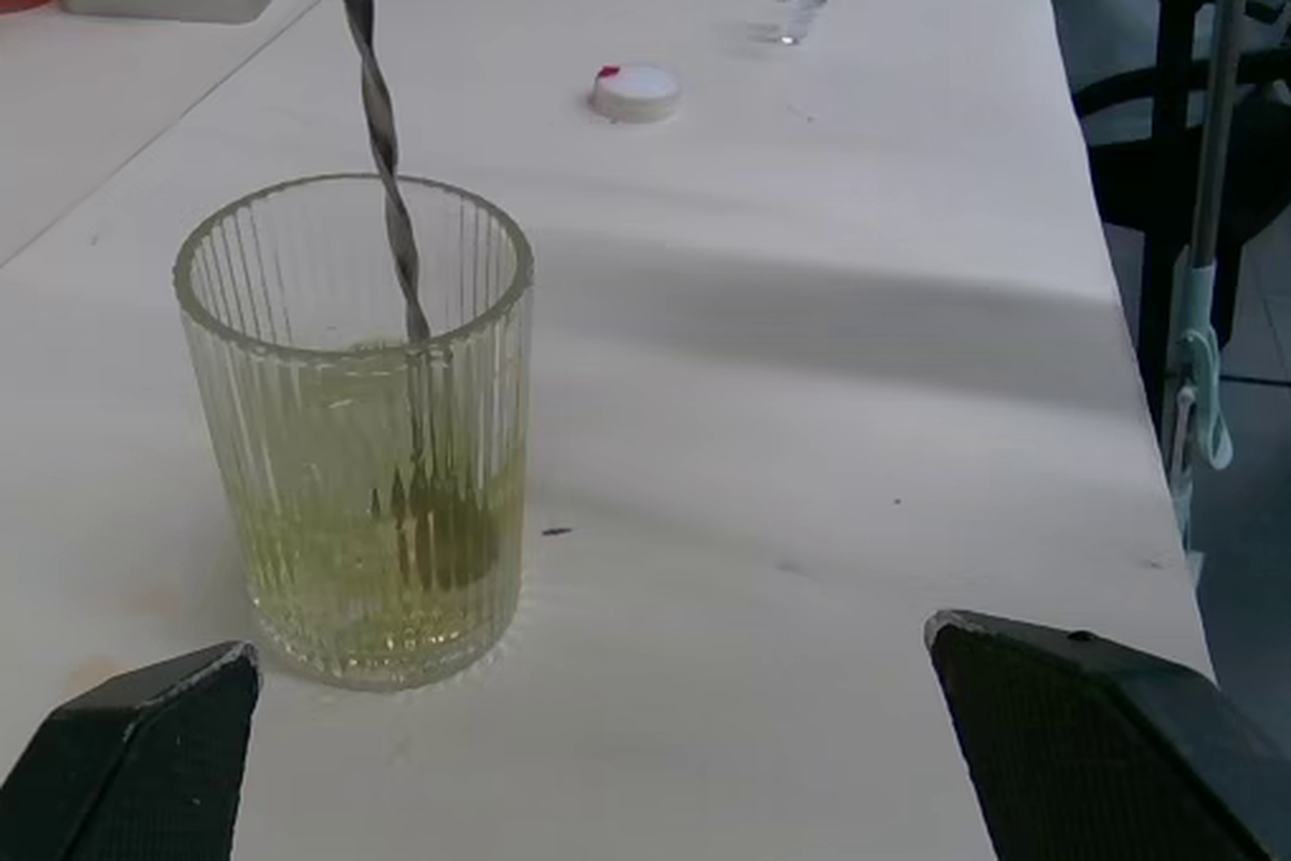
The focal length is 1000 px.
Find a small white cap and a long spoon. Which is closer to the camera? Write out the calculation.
Small white cap: at (636, 87), depth ≈ 44.8 cm
Long spoon: at (396, 216), depth ≈ 21.2 cm
Compare the depths: 21.2 < 44.8
Closer to the camera: long spoon
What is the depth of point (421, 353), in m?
0.173
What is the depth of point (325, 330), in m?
0.225
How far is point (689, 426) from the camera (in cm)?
30.4
